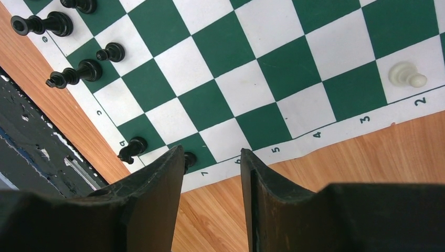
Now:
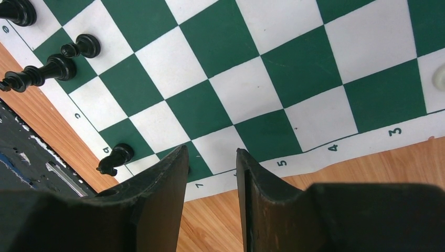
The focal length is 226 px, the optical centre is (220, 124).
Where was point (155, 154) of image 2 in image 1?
[166, 145]
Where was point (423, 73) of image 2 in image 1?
[381, 71]
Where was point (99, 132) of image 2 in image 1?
[118, 127]
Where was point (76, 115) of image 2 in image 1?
[98, 112]
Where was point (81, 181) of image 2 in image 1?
[95, 174]
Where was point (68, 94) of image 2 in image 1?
[93, 93]
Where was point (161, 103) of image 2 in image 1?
[174, 99]
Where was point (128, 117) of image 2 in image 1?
[144, 112]
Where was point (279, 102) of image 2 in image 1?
[272, 97]
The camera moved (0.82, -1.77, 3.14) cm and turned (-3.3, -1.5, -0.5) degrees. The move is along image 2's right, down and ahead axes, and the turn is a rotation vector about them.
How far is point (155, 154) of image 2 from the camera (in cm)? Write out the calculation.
In image 1: (166, 145)
Lens distortion: small
With the camera's turn undone = (166, 145) rotated by (3.3, 1.5, 0.5) degrees = (172, 131)
Shift in y = 131 - 154 = -23 px
Pixels from centre = 131 - 124 = 7 px
Depth = (focal length * move down - pixels from centre * move ahead) / shift = (226 * (-1.77) - 7 * 3.14) / (-23) = (-400.02 - 21.98) / (-23) = -422 / (-23) = 18.3 cm
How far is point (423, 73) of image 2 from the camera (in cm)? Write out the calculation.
In image 1: (381, 71)
Lens distortion: small
With the camera's turn undone = (381, 71) rotated by (3.3, 1.5, 0.5) degrees = (393, 57)
Shift in x = 393 - 423 = -30 px
Pixels from centre = 393 - 220 = 173 px
Depth = (focal length * move right - pixels from centre * move ahead) / shift = (226 * 0.82 - 173 * 3.14) / (-30) = (185.32 - 543.22) / (-30) = -357.9 / (-30) = 11.9 cm
